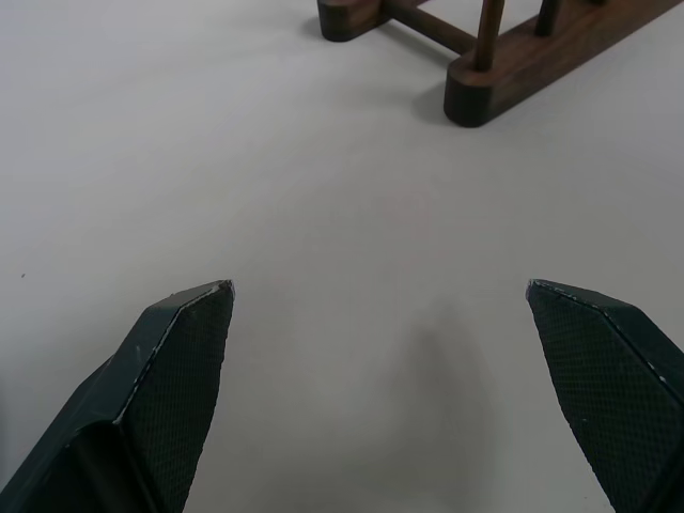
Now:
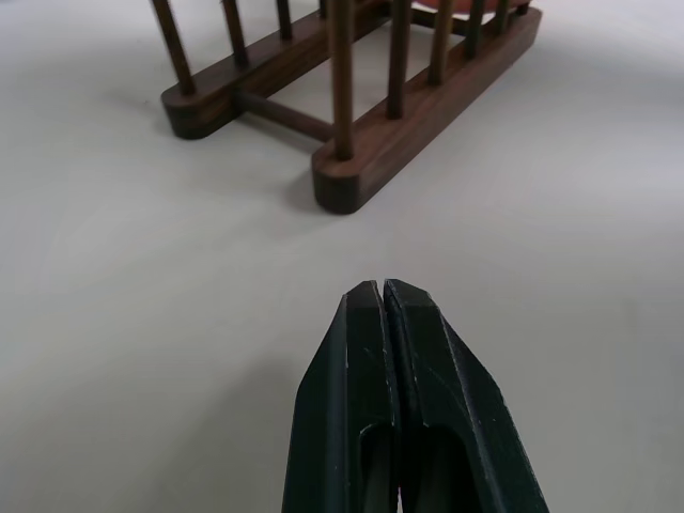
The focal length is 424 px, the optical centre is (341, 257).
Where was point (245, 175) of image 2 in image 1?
[382, 81]
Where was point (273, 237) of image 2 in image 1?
[402, 138]
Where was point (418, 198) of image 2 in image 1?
[549, 120]
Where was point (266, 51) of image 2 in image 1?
out of view
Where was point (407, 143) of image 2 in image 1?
[549, 63]
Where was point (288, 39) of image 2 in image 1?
out of view
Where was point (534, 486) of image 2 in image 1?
on the gripper
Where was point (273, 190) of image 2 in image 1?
[406, 97]
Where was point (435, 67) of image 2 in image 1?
out of view
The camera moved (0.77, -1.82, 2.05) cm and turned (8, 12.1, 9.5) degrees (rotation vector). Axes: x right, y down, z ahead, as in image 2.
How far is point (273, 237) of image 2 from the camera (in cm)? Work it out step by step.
In image 1: (402, 138)
Lens distortion: small
With the camera's turn undone = (402, 138) rotated by (-8, -12.1, -9.5) degrees = (297, 199)
Shift in y = 199 − 237 = -38 px
Pixels from centre = 199 − 257 = -58 px
Depth = (focal length × move down − pixels from centre × move ahead) ÷ shift = (424 × (-1.82) − (-58) × 2.05) ÷ (-38) = (-771.68 − (-118.9)) ÷ (-38) = -652.78 ÷ (-38) = 17.2 cm
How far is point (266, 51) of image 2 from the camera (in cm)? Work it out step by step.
In image 1: out of view, so can't triangulate
Estimated depth ≈ 23.6 cm
